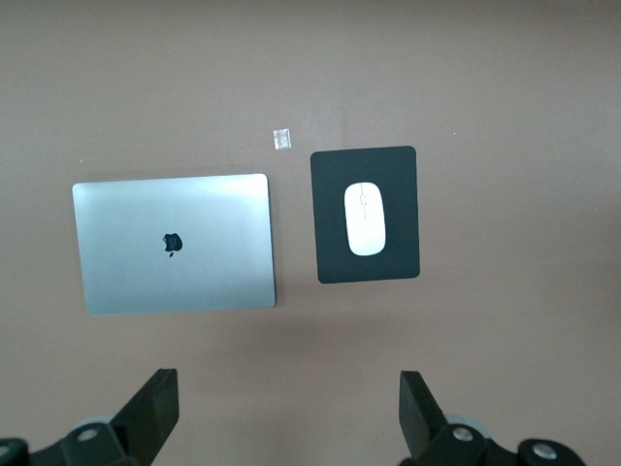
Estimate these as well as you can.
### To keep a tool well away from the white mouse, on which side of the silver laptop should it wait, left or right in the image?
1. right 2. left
2

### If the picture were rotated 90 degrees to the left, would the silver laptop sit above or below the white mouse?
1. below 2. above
1

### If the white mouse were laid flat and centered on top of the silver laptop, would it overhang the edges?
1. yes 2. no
2

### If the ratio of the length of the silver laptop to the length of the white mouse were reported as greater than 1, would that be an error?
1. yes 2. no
2

